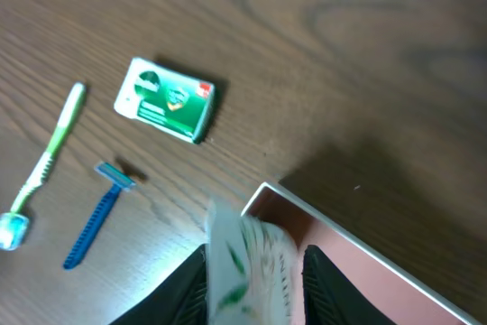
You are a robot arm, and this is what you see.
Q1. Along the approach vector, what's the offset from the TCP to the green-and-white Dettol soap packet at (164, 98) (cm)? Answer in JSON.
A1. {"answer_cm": 19.4}

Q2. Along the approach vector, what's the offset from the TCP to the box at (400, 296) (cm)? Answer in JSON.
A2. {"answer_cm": 10.7}

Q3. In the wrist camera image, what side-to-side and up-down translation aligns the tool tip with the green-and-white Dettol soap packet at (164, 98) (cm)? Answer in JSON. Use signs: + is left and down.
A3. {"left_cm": 8.6, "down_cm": -1.2}

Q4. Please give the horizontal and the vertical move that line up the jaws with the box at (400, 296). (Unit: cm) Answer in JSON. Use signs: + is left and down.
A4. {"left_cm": -12.2, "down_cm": 13.7}

